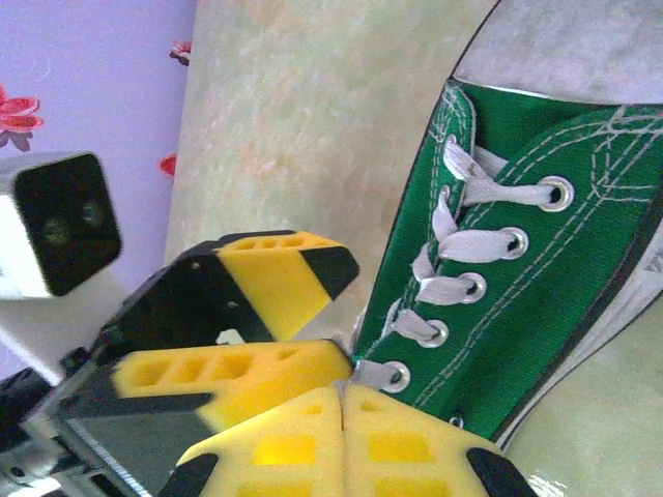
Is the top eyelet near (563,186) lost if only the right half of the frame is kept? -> no
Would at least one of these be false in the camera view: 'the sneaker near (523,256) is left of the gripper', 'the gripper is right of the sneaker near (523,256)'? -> yes
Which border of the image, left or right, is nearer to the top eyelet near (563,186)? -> right
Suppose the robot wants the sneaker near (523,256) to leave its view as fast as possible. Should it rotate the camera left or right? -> left
